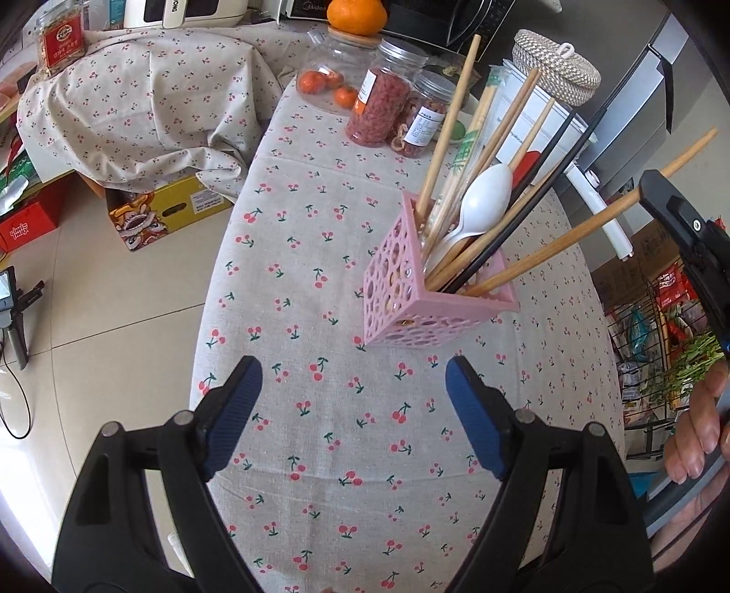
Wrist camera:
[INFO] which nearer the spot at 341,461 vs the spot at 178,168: The spot at 341,461
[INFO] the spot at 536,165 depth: 15 cm
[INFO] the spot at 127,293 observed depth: 45 cm
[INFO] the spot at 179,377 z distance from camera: 43 cm
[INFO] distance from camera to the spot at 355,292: 24 cm
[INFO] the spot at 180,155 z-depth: 41 cm
